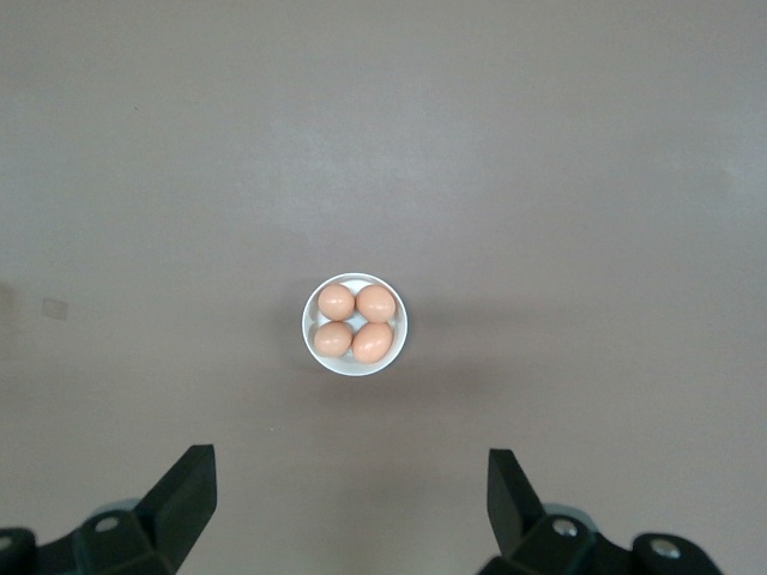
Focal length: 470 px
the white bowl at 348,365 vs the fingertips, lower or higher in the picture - higher
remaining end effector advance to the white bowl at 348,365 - 373 millimeters
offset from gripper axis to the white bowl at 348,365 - left by 30 millimeters, down by 73 millimeters
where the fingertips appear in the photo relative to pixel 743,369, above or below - below
